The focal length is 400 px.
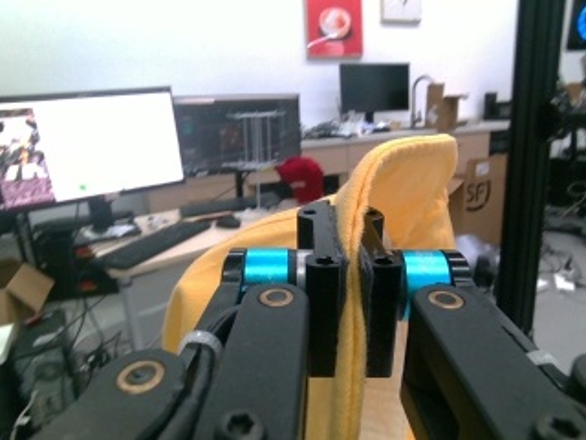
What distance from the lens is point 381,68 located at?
3.126 m

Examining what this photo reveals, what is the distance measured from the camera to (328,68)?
312.8 cm

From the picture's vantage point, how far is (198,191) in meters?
2.303

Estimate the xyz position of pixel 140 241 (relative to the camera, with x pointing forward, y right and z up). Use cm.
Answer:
(133.5, -51.1, -7.1)

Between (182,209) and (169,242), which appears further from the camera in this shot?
(182,209)

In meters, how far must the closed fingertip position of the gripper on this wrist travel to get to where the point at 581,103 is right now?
1.143

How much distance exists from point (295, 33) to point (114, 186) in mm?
2112

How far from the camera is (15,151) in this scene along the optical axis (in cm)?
125.5

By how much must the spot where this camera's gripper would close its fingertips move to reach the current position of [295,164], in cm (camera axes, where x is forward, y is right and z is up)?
(142.2, 0.0, 22.2)

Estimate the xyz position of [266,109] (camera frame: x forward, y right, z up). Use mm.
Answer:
(1617, -107, 450)

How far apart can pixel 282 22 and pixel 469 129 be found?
1667mm

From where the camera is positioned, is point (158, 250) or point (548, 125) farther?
point (158, 250)

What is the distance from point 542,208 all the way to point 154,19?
2508 millimetres

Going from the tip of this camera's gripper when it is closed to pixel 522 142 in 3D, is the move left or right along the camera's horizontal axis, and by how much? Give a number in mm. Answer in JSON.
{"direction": "right", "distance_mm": 609}

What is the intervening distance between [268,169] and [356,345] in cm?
166.6

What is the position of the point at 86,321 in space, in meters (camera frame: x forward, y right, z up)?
(2.195, -1.134, -0.560)

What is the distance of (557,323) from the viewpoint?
6.093 ft

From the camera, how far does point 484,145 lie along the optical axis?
320.5 centimetres

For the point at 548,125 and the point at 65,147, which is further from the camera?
the point at 65,147

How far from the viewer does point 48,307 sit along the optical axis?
7.833 ft

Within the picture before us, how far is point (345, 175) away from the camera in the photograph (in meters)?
2.707

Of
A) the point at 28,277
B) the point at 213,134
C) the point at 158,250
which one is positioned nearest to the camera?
the point at 158,250

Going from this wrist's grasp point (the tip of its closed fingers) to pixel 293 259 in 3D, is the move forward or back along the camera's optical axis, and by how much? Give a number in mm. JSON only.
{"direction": "back", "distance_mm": 26}

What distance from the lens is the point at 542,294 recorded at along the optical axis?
2.140m

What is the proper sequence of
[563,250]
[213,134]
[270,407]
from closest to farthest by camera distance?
1. [270,407]
2. [213,134]
3. [563,250]

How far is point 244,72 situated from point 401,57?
4.596ft

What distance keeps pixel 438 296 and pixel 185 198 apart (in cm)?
230.0
